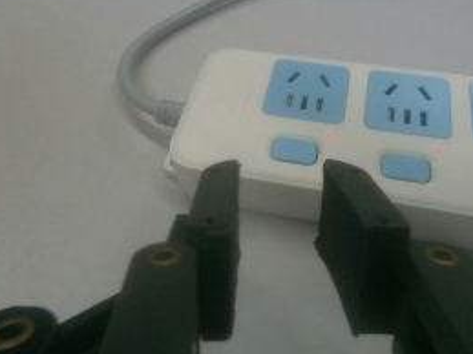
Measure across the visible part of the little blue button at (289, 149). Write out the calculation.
Real size ≈ 1.8 cm
Edge pixels: (270, 147), (316, 153)
Size in pixels = sqrt((316 - 270)^2 + (153 - 147)^2) = 46 px
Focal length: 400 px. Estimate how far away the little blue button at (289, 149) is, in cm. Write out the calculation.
Depth = focal length * real size / size in pixels = 400 * 1.8 / 46 = 15.7 cm
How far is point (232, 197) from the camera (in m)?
0.09
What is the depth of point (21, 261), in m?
0.17
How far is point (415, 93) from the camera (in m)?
0.17
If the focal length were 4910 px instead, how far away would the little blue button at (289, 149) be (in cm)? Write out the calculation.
Depth = focal length * real size / size in pixels = 4910 * 1.8 / 46 = 192.1 cm
